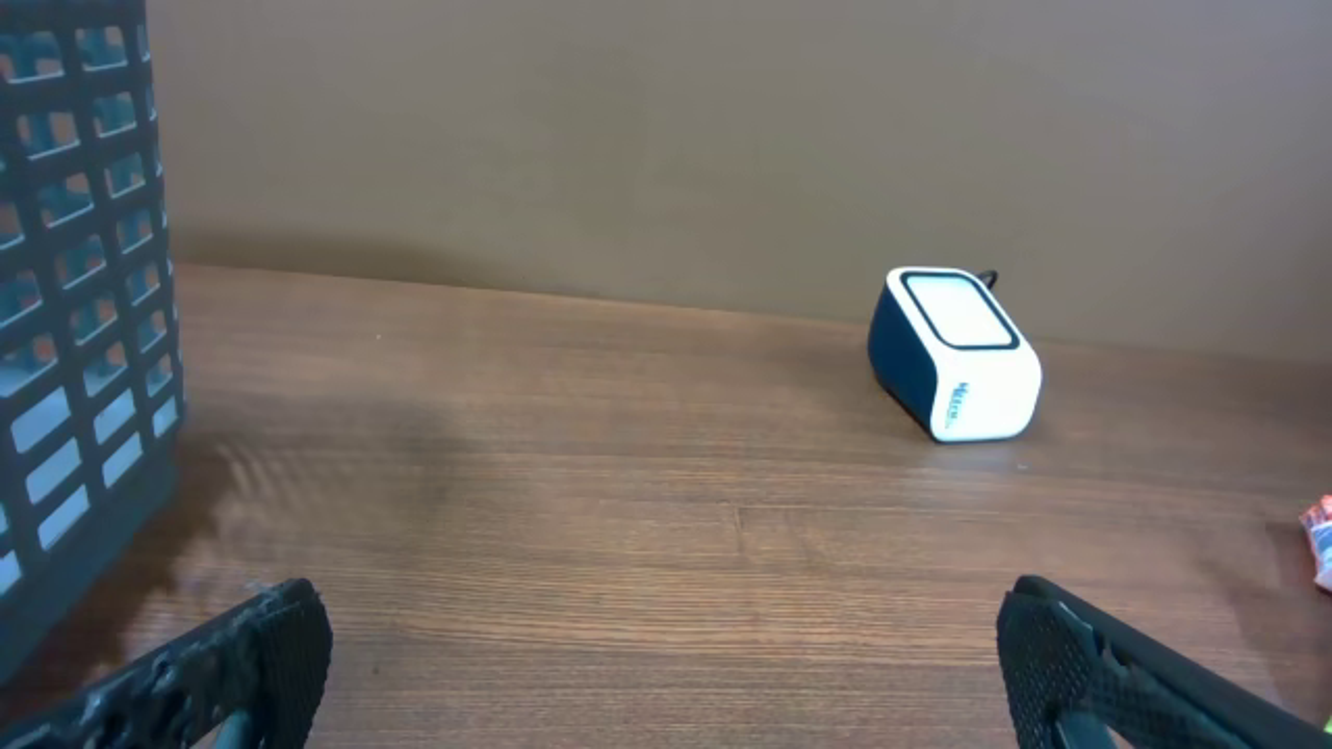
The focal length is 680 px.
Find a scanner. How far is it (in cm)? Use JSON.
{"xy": [958, 356], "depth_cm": 45.9}
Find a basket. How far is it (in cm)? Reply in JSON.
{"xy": [73, 313], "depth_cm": 24.5}
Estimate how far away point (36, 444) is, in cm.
23.5
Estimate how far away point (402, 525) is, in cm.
34.4
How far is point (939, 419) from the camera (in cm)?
46.6
